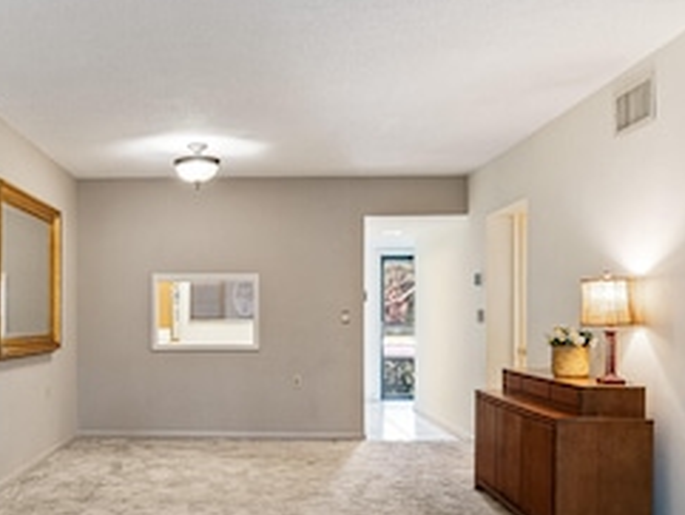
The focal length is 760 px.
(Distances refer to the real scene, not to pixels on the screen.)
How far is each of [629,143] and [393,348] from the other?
302 inches

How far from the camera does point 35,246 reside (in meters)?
5.82

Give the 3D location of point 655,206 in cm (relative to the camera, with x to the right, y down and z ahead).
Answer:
(157, -24, 424)

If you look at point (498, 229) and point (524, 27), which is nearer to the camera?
point (524, 27)

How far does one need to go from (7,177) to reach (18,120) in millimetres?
411

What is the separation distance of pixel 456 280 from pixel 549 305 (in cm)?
267

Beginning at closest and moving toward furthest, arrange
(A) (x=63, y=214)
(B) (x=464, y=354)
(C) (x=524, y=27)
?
(C) (x=524, y=27) → (A) (x=63, y=214) → (B) (x=464, y=354)

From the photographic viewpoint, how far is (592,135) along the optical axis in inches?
197

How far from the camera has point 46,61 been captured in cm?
395

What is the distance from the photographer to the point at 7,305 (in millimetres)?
5074

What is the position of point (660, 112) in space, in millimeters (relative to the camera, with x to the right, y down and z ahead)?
(1571, -715, 4210)

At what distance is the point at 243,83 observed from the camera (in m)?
4.46

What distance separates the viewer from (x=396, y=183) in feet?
25.3

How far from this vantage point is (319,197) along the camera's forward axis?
24.9 feet

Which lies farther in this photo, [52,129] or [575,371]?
[52,129]

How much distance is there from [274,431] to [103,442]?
167 cm

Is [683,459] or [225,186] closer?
[683,459]

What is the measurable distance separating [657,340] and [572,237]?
3.87 feet

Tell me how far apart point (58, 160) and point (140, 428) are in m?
2.70

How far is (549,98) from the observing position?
5.08 m

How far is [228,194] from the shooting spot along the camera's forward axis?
7500 millimetres

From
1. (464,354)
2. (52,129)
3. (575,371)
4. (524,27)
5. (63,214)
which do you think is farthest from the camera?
(464,354)

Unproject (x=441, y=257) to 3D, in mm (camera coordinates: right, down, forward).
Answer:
(1046, 30, 8806)
